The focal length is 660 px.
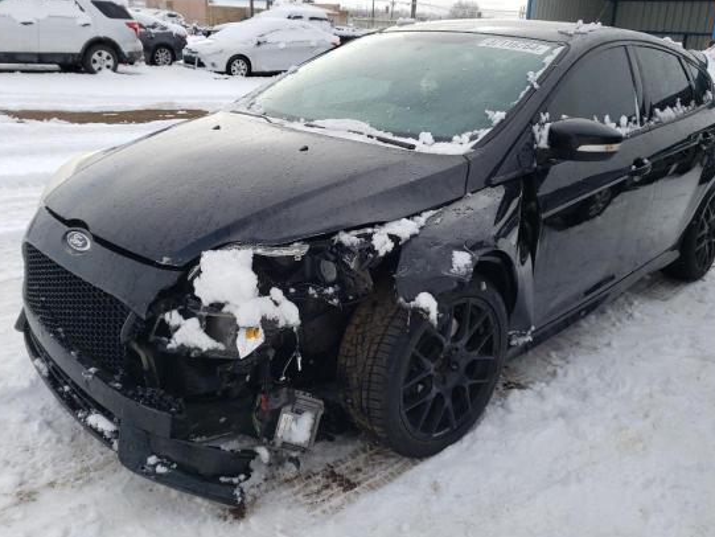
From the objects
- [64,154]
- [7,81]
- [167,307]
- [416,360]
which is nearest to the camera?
[167,307]

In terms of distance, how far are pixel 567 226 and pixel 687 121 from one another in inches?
64.5

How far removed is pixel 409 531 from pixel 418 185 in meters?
1.25

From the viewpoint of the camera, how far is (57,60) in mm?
12583

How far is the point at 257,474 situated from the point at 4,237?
3.14 meters

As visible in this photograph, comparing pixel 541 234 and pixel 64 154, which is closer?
pixel 541 234

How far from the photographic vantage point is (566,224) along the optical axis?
3047mm

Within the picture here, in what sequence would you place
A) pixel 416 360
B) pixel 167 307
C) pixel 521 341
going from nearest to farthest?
pixel 167 307 < pixel 416 360 < pixel 521 341

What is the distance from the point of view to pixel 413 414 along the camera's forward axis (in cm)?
256

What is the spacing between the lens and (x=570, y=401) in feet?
10.3

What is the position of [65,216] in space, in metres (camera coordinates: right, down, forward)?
(-1.11, -0.20, 2.50)

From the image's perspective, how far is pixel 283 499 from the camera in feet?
8.04

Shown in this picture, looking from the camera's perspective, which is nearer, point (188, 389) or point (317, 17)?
point (188, 389)

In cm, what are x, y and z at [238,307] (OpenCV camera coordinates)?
(-37, 12, 204)

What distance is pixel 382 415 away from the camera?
2.40 metres

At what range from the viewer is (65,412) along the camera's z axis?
263 centimetres

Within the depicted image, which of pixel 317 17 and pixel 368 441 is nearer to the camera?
pixel 368 441

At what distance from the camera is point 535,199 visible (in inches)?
112

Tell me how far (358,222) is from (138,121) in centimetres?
755

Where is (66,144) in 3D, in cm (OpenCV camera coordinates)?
(-322, -137, 728)

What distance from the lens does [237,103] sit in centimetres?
369

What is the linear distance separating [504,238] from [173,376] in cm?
138

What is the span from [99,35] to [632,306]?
12025 millimetres
